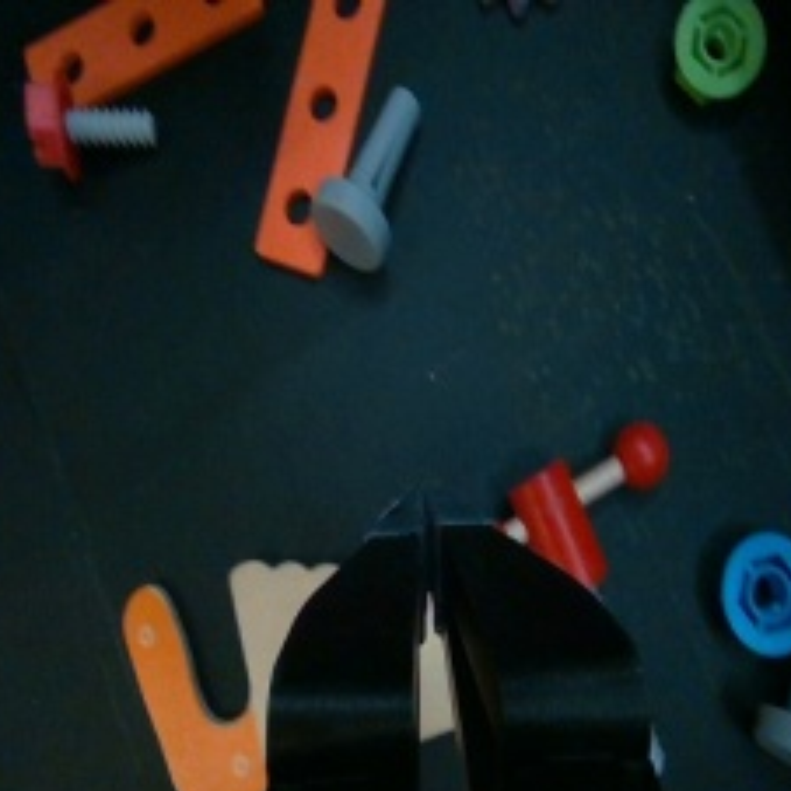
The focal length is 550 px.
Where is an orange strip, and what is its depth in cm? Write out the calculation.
Pixel: (337, 50)
Edge pixels: (286, 124), (351, 139)
Span in the image = sqrt((351 - 286)^2 + (139 - 124)^2) = 67 px
Physical span: about 2.9 cm
Depth = focal length * physical span / span in the image = 550 * 2.9 / 67 = 23.8 cm
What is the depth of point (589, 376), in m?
0.23
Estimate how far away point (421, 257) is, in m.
0.23
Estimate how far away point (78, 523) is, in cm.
24.0
